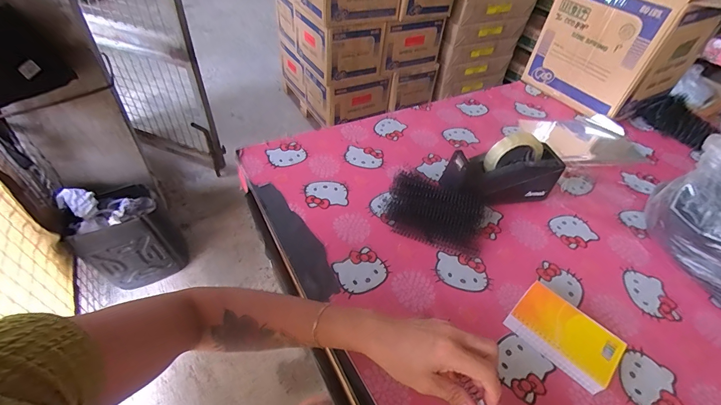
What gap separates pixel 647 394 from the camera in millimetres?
454

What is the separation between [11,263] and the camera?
36.03 inches

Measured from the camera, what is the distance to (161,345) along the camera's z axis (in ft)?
1.149

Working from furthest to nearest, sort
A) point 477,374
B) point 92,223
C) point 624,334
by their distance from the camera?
point 92,223 > point 624,334 > point 477,374

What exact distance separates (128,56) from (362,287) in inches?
73.25

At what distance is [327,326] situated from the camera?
1.271ft

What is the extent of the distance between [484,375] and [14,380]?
351 millimetres

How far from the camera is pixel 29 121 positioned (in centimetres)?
112.0

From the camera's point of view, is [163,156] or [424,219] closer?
[424,219]

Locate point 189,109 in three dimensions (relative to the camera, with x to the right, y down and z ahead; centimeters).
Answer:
(-97.4, -52.9, 199.8)

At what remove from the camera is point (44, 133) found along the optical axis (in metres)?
1.171

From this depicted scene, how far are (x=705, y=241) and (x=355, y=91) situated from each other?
1.831 m

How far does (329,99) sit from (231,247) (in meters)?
1.017

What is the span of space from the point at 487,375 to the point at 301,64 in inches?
86.80

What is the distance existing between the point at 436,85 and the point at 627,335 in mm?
2242

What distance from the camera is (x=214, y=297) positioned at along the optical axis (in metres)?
0.399

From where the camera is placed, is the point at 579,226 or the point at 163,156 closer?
the point at 579,226

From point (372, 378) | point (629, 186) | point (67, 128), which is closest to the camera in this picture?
point (372, 378)

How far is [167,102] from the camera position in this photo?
2.006 meters

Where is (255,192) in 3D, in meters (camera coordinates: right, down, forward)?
(-0.195, -0.019, 0.655)

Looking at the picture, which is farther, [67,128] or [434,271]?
[67,128]

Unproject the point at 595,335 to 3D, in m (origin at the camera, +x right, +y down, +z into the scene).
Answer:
(0.318, 0.180, 0.475)

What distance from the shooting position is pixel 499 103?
3.263ft
